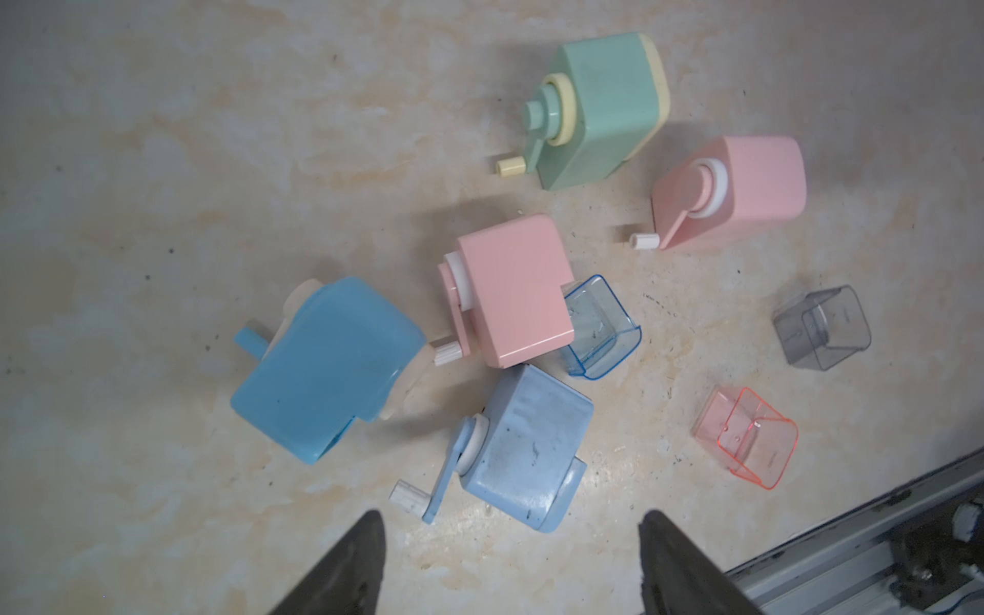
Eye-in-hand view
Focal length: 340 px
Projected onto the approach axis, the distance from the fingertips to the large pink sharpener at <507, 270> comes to 12.2 centimeters.
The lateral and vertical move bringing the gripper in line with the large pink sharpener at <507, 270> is 0.2 centimeters to the right and 2.7 centimeters up.
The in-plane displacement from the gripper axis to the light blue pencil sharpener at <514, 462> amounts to 0.5 centimeters to the right and 5.6 centimeters down.
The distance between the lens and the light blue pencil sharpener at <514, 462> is 18.4 centimeters.
